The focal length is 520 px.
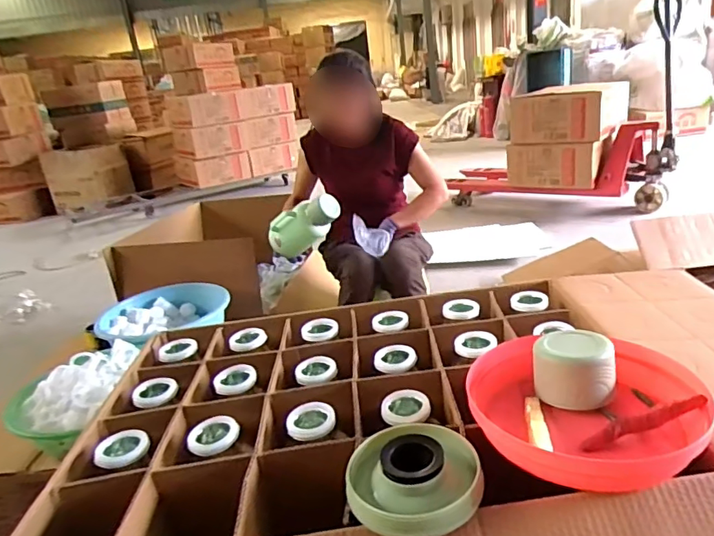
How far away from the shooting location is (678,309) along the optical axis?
0.72 m

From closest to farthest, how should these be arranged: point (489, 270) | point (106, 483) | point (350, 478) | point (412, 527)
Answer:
point (412, 527), point (350, 478), point (106, 483), point (489, 270)

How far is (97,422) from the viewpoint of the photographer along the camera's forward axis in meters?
0.62

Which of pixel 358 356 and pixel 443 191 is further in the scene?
pixel 443 191

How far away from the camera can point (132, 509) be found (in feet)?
1.66

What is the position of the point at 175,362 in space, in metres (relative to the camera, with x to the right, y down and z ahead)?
(-0.267, 0.140, 0.775)

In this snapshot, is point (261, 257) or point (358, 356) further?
point (261, 257)

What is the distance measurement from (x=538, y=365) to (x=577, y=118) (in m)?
2.34

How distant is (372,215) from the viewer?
5.266 ft

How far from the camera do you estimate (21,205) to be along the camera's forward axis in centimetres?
249.8

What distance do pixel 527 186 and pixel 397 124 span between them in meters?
1.40

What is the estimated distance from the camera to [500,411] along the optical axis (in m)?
0.56

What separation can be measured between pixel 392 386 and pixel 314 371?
0.367 ft

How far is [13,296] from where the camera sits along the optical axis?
1799 millimetres

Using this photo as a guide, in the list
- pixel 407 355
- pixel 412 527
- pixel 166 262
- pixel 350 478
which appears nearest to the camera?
pixel 412 527

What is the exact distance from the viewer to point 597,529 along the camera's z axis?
16.92 inches

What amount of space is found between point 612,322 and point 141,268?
124.5 cm

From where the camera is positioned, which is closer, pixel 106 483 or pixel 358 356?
pixel 106 483

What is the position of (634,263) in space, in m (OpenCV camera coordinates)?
(0.985, -0.017, 1.810)

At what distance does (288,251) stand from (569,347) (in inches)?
40.17

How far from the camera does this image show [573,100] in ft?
8.29

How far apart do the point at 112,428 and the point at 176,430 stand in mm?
83

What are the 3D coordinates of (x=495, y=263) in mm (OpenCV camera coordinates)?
(641, -19, 2376)
